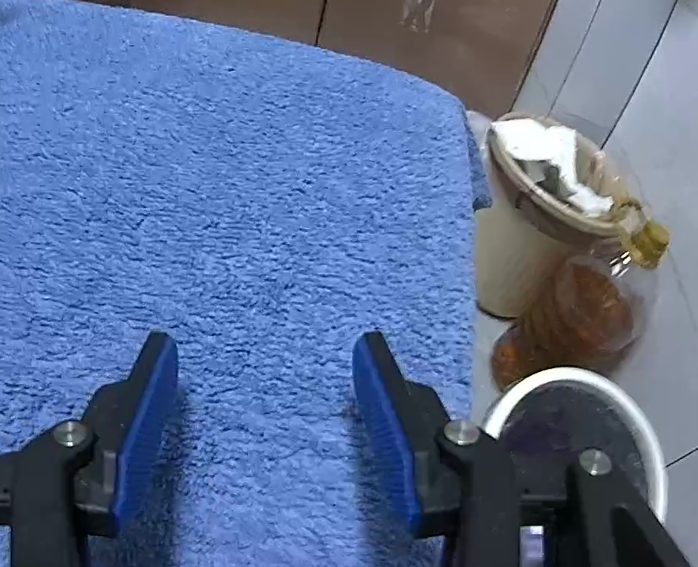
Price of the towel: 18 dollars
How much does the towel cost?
18 dollars
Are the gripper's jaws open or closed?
Open
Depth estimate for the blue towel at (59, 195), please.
166 millimeters
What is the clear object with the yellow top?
It is a plastic bottle holding an amber-brown liquid.
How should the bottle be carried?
Upright, with a firm grip.
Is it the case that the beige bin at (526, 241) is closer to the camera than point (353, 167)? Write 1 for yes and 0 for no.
0
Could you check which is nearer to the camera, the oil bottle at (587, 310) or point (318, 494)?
Point (318, 494)
